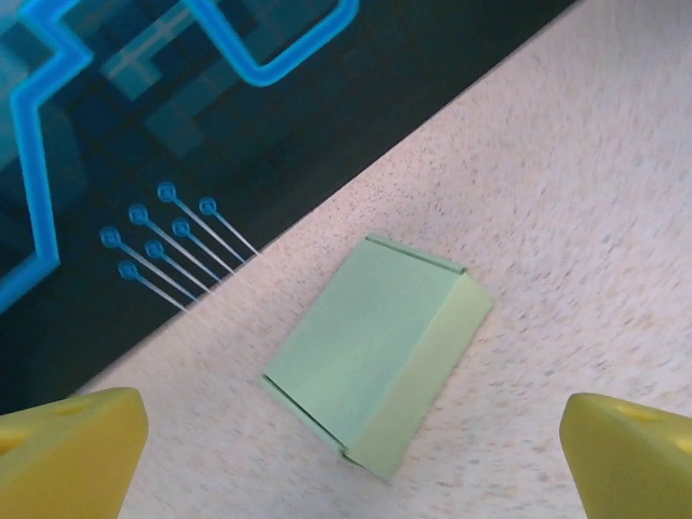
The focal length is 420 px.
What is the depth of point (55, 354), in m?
0.47
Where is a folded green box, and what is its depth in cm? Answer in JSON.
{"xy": [378, 350], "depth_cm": 29.3}
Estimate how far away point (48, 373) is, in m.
0.48
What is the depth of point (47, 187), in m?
0.37
